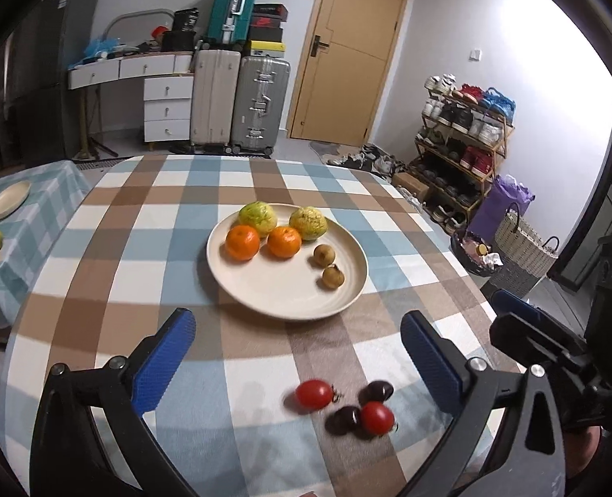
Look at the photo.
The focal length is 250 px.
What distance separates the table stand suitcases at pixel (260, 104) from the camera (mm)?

The distance between the camera and the table stand suitcases at pixel (260, 104) comes out to 1493 millimetres.

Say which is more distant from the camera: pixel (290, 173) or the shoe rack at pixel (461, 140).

For pixel (290, 173) versus the shoe rack at pixel (461, 140), the deeper object is the shoe rack at pixel (461, 140).

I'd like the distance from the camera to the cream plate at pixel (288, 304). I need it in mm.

The image puts the cream plate at pixel (288, 304) at a depth of 265 millimetres.

